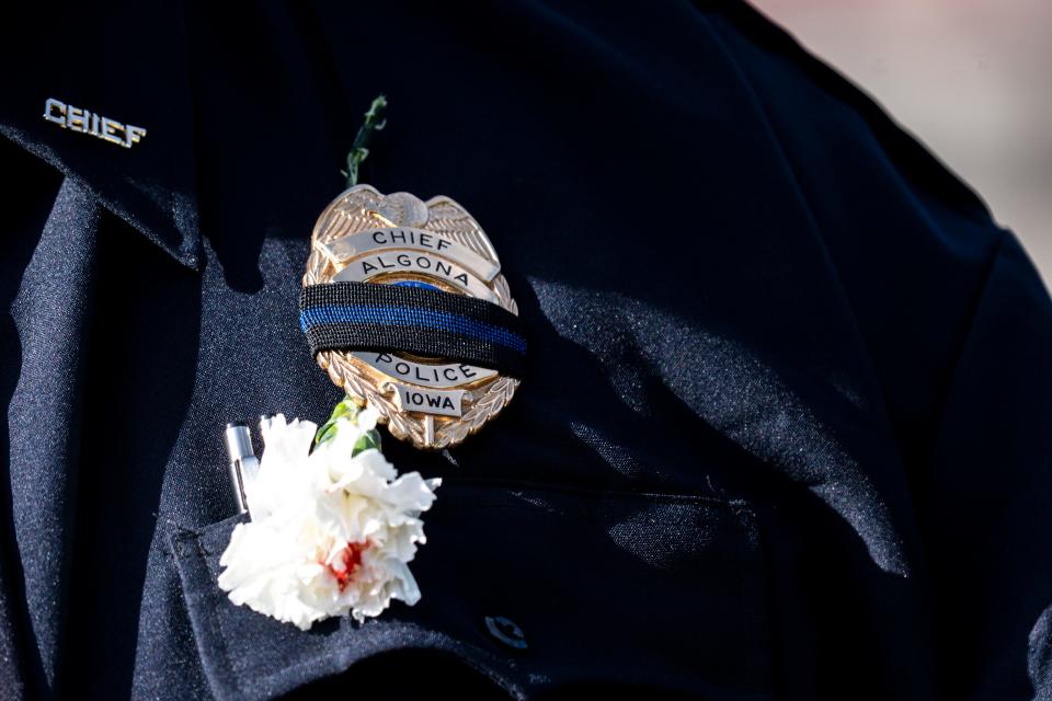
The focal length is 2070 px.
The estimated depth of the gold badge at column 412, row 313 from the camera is 51.6 centimetres.
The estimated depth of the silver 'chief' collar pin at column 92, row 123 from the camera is 51.9 centimetres.
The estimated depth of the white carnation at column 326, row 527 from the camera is 46.9 centimetres.
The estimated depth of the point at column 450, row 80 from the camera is 57.9 centimetres.
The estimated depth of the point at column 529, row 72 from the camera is 58.8 centimetres.
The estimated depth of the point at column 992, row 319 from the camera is 60.8 centimetres.
